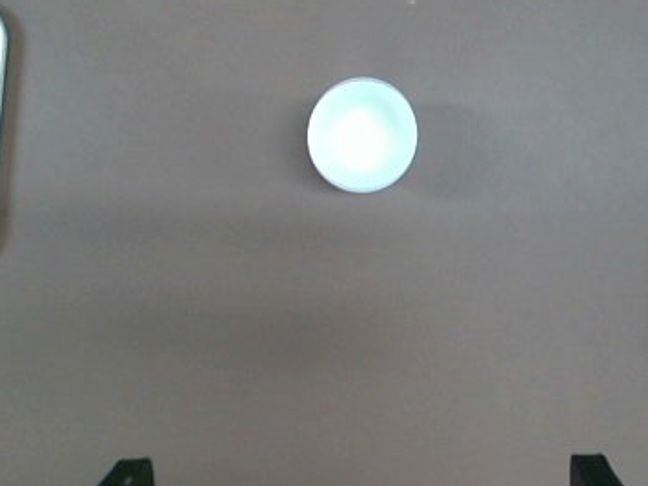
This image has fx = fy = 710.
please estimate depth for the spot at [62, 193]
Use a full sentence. Along the camera's viewing axis, the spot at [62, 193] is 0.606m out.
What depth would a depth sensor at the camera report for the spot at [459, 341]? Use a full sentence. The camera depth at the spot at [459, 341] is 0.573m.
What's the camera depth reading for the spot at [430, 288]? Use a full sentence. Seen from the camera, the spot at [430, 288] lies at a depth of 0.572m.
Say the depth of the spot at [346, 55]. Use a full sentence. The z-distance from the camera to the spot at [346, 55] is 0.563m.
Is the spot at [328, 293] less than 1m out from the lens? Yes.
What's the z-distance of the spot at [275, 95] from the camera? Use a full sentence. In this image, the depth of the spot at [275, 95] is roughly 0.574m.
